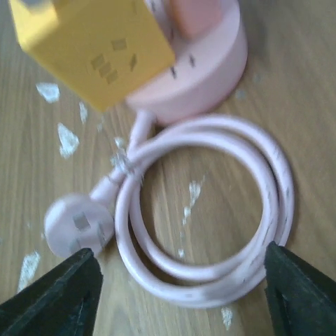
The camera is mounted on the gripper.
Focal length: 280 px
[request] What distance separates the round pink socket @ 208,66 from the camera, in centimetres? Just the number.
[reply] 15.4
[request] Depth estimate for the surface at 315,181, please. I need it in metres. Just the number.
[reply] 0.136
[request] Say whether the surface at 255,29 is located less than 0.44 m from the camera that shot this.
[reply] Yes.
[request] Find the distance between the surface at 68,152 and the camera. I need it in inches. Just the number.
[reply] 8.5
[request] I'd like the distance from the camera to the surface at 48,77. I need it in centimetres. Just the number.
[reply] 26.3
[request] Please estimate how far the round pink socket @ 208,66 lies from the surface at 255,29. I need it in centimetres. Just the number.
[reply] 6.3
